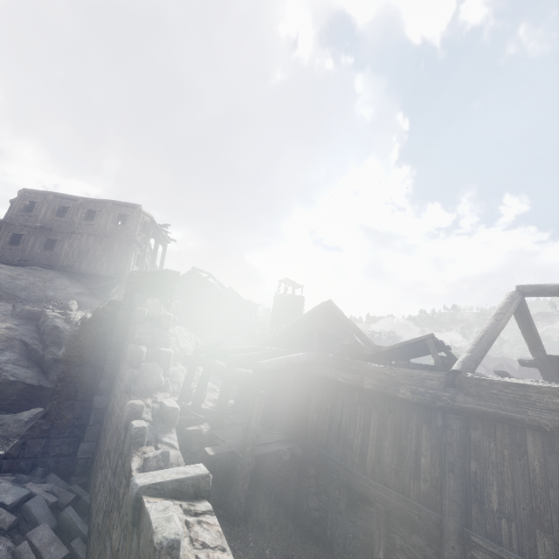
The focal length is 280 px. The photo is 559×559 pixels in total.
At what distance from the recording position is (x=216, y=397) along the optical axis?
16.0 meters

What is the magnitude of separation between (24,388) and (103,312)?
7893 mm

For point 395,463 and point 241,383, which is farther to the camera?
point 241,383

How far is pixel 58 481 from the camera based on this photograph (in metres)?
6.26

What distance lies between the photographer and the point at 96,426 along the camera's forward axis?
6.86m

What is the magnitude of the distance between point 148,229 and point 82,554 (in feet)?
73.6

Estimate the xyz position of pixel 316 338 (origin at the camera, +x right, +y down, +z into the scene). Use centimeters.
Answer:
(150, 238, 1127)

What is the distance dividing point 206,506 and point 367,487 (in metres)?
5.96

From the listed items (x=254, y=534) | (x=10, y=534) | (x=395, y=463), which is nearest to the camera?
(x=10, y=534)

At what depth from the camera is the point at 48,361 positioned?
12289 millimetres

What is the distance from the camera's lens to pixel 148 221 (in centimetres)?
2356

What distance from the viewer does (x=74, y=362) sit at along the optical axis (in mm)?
7062

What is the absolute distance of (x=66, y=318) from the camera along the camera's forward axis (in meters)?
13.6

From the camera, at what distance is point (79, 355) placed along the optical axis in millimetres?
7141

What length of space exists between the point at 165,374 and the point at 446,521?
6.45m

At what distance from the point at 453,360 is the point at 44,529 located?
33.4ft

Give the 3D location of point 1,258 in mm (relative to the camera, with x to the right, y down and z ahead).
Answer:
(-19813, -1524, 19906)

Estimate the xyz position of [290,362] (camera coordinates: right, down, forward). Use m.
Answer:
(0.37, 2.79, 9.44)

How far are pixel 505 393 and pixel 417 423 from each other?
2.06m

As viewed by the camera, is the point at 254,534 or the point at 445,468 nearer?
the point at 445,468

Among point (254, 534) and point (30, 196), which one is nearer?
point (254, 534)

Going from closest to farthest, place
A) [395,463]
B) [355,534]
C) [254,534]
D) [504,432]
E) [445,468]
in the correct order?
[504,432], [445,468], [395,463], [254,534], [355,534]

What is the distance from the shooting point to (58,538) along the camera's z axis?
4.79 metres
